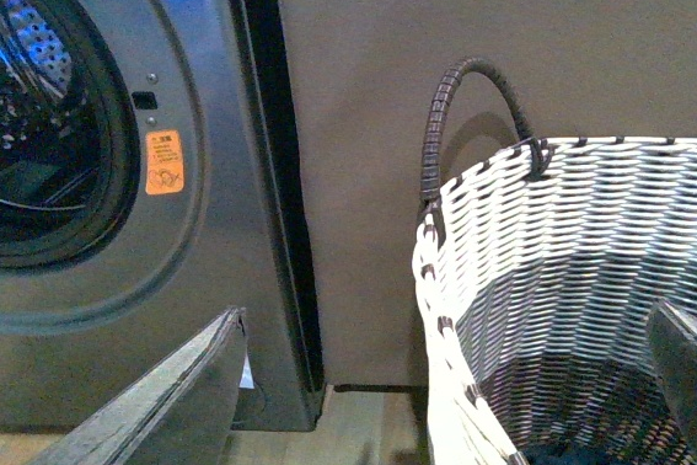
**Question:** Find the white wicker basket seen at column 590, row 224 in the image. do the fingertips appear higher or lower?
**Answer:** Lower

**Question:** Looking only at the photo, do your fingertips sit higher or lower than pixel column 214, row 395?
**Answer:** Higher

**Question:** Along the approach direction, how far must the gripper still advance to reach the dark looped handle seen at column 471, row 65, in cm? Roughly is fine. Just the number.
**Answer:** 25

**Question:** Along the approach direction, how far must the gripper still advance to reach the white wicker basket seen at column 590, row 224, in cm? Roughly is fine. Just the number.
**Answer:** 31

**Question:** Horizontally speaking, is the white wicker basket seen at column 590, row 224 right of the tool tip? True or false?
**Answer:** True

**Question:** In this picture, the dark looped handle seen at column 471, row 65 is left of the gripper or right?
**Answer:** right

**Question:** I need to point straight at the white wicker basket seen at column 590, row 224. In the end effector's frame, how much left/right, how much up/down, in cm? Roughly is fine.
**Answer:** right: 18; down: 18

